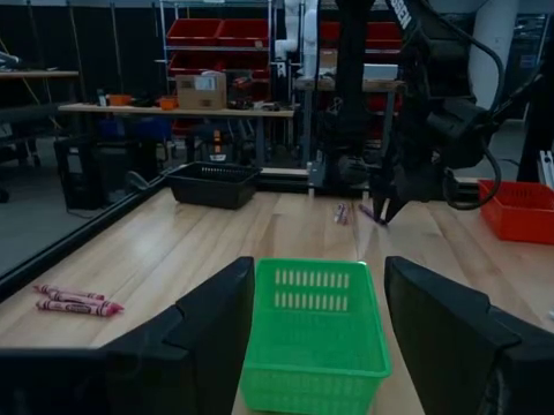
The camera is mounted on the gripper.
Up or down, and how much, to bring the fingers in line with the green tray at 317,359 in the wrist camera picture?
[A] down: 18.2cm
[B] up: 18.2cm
[A] down: 18.2cm
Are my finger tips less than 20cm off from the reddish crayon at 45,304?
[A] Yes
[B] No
[B] No
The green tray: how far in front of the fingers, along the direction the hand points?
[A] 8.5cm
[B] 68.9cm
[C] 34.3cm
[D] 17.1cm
[D] 17.1cm
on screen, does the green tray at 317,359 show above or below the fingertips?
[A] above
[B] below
[B] below
